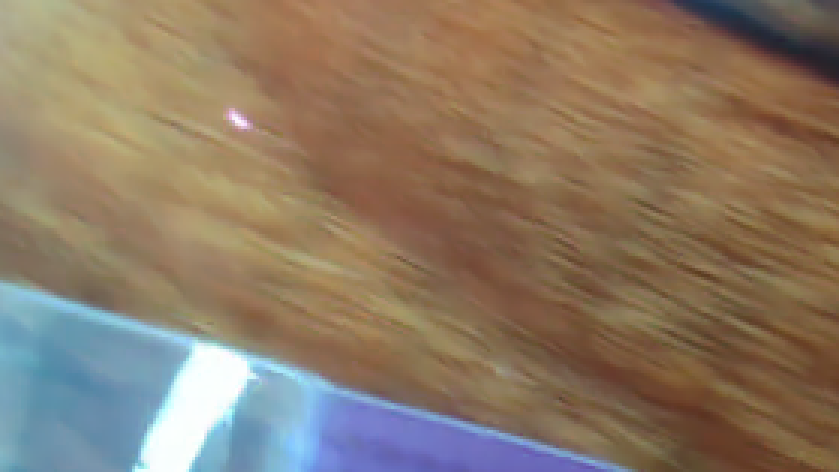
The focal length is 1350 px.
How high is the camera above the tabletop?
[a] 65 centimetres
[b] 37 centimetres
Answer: b
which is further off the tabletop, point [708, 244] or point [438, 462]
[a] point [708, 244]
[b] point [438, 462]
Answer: b
